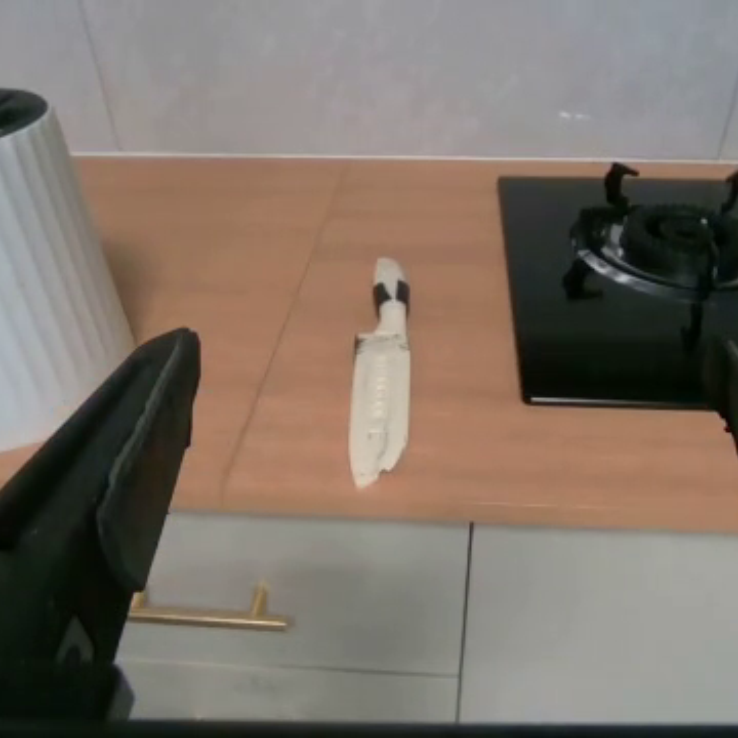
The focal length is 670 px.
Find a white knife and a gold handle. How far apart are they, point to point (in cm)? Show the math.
White knife: pixel (380, 386), depth: about 46.8 cm
Gold handle: pixel (171, 616), depth: about 50.0 cm
Difference in the image plane: about 23.3 cm
Depth difference = 50.0 - 46.8 = 3.2 cm
Straight-line distance = sqrt(difference in the image plane^2 + depth difference^2) = sqrt(23.3^2 + 3.2^2) = 23.5 cm
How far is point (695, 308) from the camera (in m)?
0.556
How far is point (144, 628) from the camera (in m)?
0.550
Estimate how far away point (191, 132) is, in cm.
87.9
